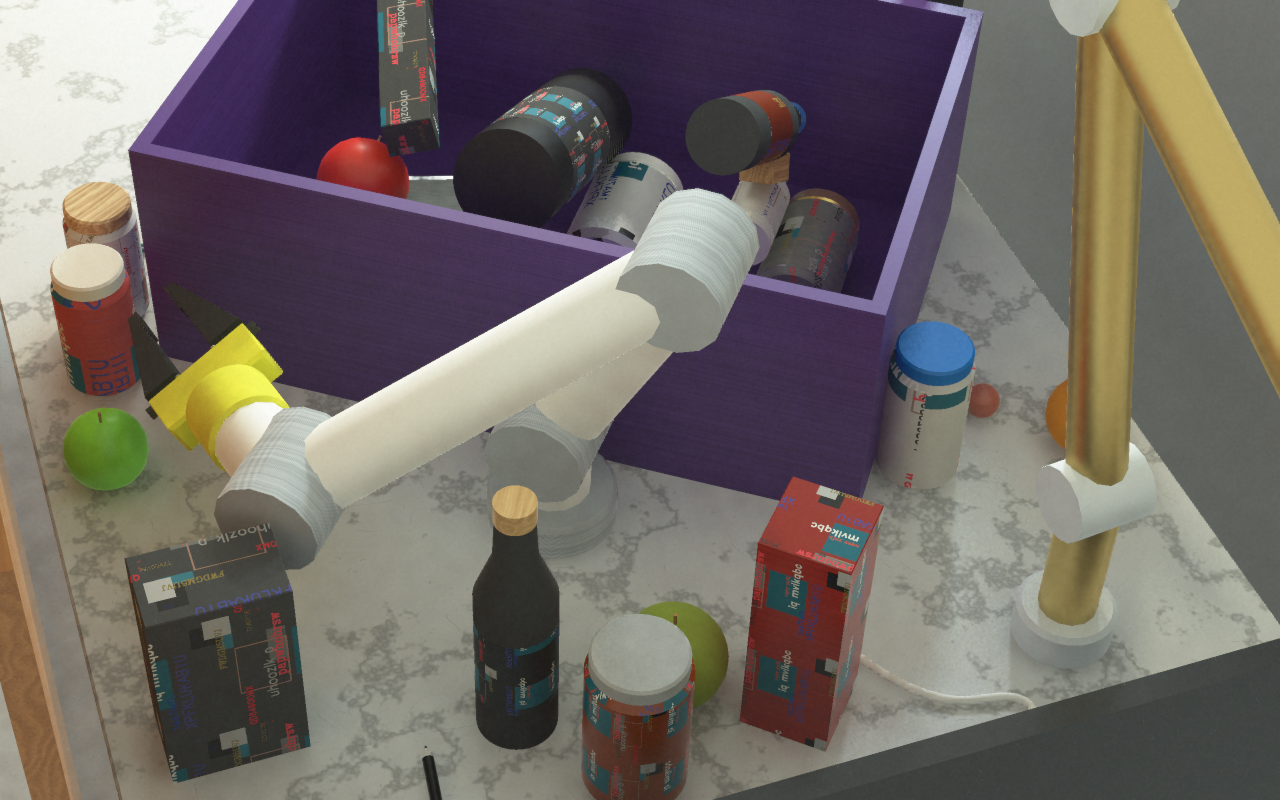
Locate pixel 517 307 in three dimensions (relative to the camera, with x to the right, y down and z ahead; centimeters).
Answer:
(-9.5, -7.1, 176.4)

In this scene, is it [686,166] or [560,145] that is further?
[686,166]

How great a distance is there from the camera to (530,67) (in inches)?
82.72

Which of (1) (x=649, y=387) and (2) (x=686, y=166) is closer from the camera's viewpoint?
(1) (x=649, y=387)

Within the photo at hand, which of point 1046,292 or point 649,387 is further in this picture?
point 1046,292

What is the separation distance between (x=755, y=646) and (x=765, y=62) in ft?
2.068

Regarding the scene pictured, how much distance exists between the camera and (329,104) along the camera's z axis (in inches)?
84.68

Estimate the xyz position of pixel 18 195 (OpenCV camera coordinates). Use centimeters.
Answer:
(-56.2, -18.5, 206.5)

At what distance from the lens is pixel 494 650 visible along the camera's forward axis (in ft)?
5.155

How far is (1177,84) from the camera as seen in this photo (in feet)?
4.498

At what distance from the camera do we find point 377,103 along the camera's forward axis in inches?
85.53

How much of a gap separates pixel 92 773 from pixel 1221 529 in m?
1.291

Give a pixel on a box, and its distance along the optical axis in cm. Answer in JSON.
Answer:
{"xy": [220, 651], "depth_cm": 153.6}

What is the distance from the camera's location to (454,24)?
2092mm

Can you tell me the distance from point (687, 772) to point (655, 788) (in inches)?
1.66

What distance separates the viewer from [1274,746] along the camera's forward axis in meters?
1.622

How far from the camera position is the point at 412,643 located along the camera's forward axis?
1712 millimetres

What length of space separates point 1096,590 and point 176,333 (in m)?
0.779
